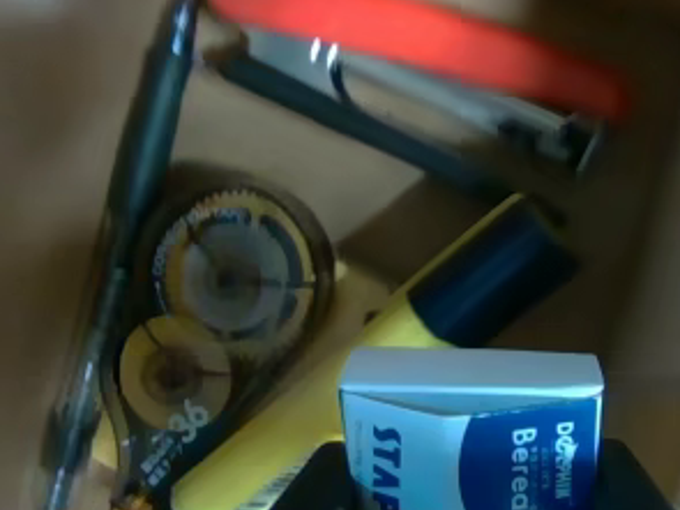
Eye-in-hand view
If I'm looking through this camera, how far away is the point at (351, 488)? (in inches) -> 3.4in
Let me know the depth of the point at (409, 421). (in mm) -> 81mm
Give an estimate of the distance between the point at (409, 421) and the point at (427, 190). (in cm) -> 11.8cm
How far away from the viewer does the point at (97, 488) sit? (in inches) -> 8.9in
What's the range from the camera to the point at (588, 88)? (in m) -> 0.167m
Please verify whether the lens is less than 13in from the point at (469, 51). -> yes
